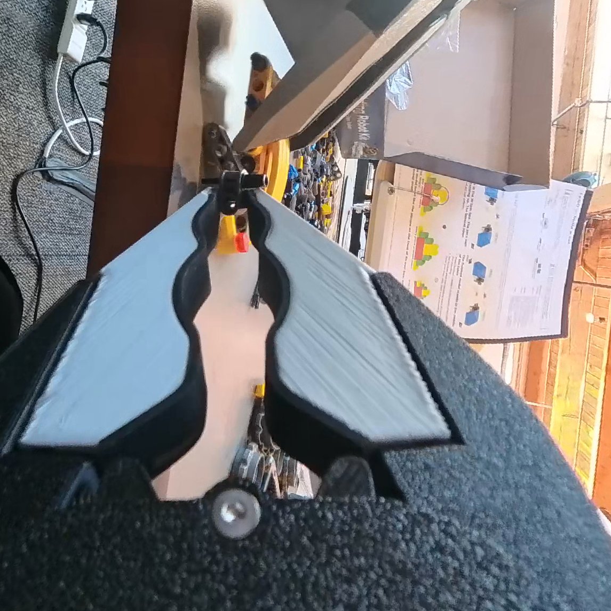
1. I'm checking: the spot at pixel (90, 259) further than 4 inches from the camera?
yes
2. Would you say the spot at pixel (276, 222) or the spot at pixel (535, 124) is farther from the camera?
I think the spot at pixel (535, 124).
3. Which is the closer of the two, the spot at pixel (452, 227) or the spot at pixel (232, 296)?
Looks like the spot at pixel (232, 296).
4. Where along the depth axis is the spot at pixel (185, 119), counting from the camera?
5.7 inches or so.
